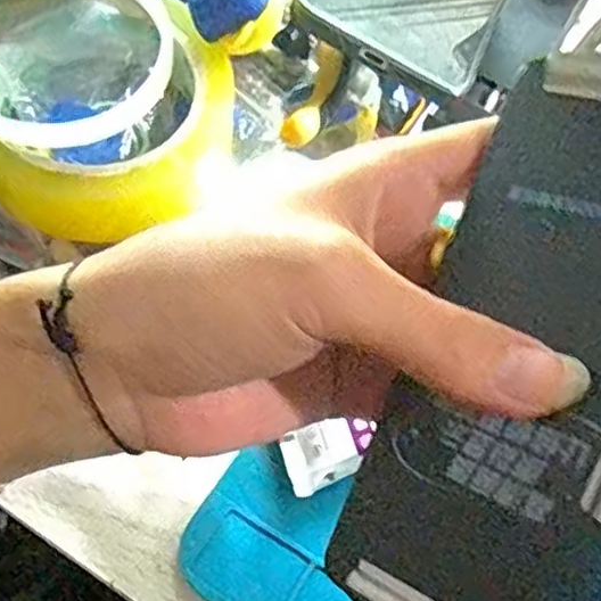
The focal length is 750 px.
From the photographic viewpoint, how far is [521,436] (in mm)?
189

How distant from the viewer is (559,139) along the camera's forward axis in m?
0.20

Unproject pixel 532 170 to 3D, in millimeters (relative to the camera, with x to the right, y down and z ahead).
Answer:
(63, -35, 205)

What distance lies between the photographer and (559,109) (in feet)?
0.67

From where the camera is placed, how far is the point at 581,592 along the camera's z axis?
173 millimetres

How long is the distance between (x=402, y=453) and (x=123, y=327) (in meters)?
0.08

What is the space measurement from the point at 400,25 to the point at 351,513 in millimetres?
216

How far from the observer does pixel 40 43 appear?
1.016 feet

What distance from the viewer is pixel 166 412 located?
0.21 metres

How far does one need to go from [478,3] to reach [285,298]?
217 mm

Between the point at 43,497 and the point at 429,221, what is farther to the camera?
the point at 43,497

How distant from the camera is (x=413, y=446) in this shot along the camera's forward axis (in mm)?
205

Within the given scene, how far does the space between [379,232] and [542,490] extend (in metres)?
0.08

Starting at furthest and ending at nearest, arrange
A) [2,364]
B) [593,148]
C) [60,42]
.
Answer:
1. [60,42]
2. [2,364]
3. [593,148]

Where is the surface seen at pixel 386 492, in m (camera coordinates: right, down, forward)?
(0.024, 0.054, 0.209)

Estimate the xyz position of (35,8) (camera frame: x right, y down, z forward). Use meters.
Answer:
(-0.102, -0.112, 0.298)

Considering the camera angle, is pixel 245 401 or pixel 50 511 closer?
pixel 245 401

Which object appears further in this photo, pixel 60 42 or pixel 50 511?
pixel 60 42

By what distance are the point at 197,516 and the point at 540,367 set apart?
14.8 cm

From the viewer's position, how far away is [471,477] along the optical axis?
0.20 m

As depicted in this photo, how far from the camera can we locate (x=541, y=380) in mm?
182

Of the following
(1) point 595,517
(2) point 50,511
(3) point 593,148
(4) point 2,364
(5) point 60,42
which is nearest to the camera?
(1) point 595,517
